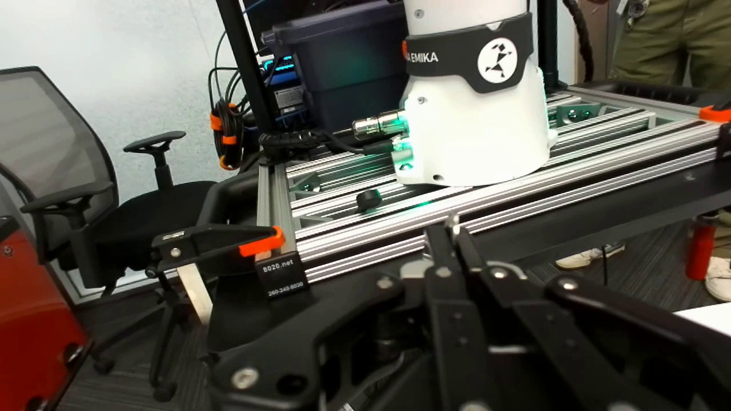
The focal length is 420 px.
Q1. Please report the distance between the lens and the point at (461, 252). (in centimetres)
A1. The camera is 14.6 centimetres from the point at (461, 252).

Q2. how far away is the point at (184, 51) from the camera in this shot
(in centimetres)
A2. About 186.1 centimetres from the camera.

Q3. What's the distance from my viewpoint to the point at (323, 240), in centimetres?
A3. Close to 36.9 centimetres.

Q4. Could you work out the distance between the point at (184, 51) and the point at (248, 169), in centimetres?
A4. I get 150.3 centimetres.

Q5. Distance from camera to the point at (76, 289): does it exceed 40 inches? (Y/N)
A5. Y.

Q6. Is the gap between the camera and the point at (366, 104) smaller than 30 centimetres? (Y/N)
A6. N.

